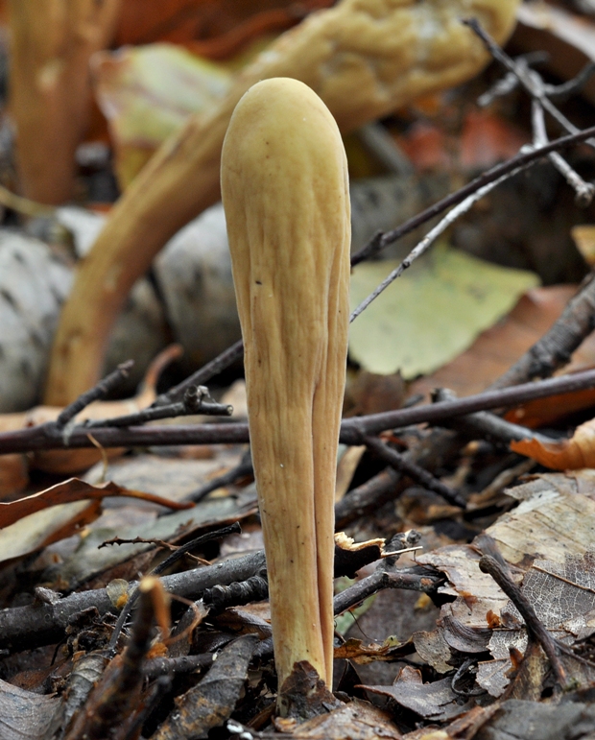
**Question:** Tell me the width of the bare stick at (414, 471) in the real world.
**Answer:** 0.003m

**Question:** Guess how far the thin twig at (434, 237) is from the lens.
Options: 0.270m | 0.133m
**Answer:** 0.270m

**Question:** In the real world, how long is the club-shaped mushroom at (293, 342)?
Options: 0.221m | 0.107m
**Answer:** 0.107m

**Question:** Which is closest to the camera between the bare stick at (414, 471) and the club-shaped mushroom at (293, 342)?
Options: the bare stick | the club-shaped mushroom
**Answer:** the club-shaped mushroom

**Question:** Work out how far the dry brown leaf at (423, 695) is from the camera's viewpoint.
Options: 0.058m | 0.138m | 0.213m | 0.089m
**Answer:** 0.213m

